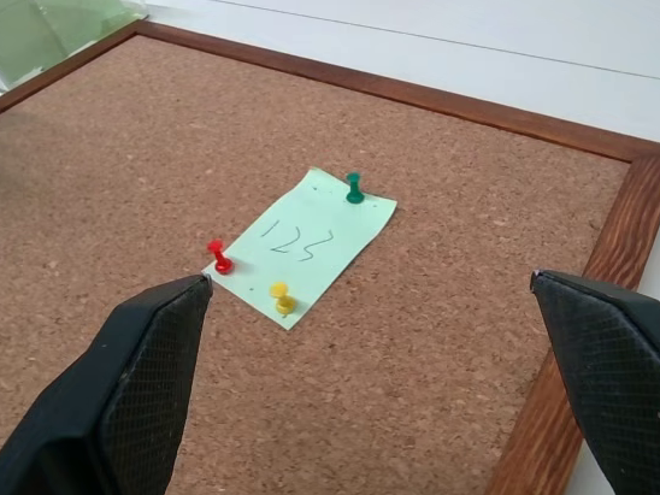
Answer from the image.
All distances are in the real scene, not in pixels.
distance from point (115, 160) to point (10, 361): 4.8 inches.
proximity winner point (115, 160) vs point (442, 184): Point (442, 184).
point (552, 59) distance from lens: 11.8 inches.
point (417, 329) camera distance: 6.7 inches.
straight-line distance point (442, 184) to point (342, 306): 3.1 inches.
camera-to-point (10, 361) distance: 7.2 inches.
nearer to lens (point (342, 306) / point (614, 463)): Point (614, 463).
